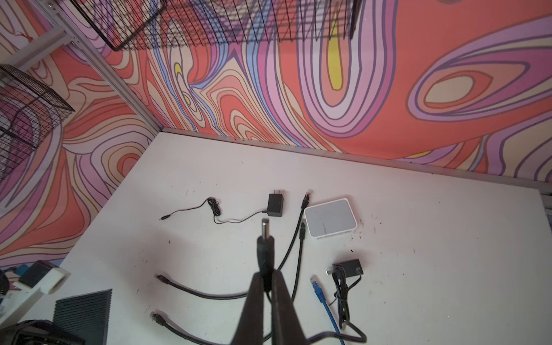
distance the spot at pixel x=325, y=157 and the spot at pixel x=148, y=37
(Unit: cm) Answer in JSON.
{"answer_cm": 56.3}
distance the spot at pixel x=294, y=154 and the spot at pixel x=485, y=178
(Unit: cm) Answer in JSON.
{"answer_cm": 42.7}
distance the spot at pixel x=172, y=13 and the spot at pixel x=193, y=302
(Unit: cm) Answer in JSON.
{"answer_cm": 61.6}
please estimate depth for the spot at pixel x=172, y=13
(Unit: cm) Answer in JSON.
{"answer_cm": 43.6}
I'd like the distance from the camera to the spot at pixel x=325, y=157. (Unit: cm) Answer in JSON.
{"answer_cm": 56.6}
